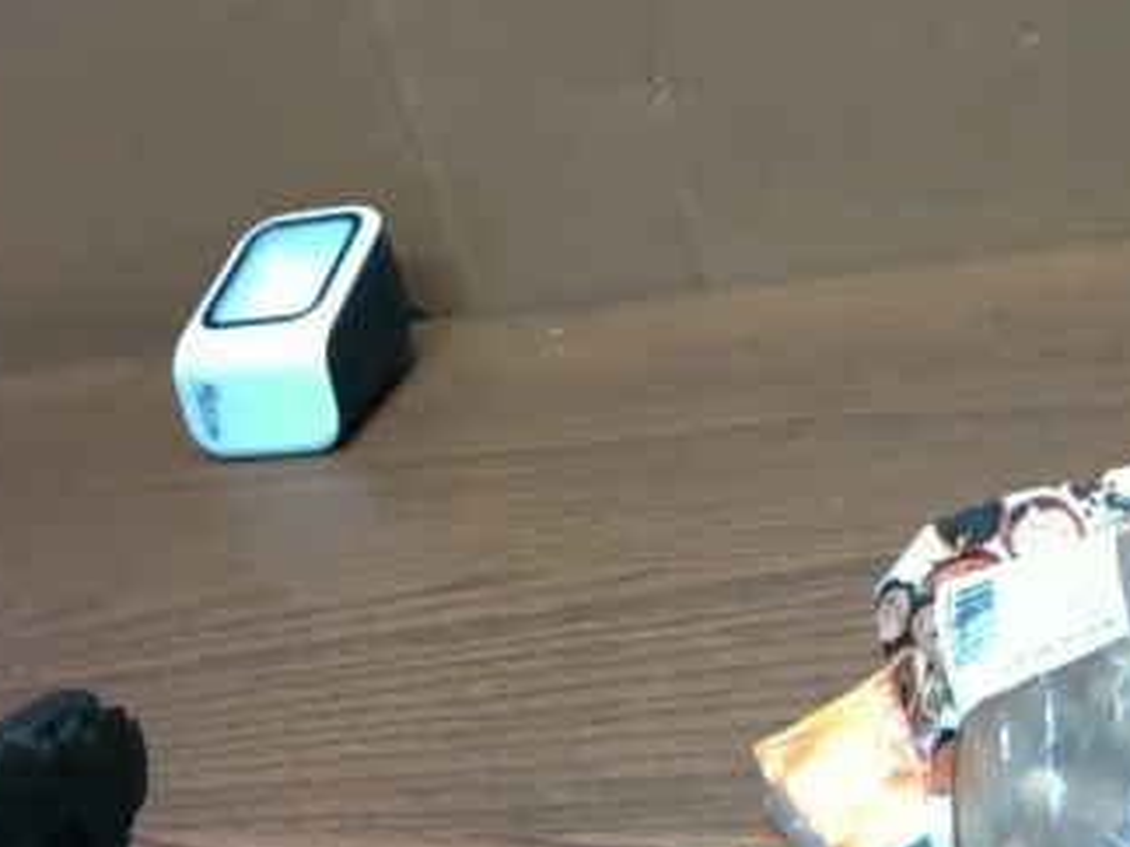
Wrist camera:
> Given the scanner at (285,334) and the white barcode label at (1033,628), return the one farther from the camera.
scanner
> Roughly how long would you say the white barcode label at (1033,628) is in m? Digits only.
0.047
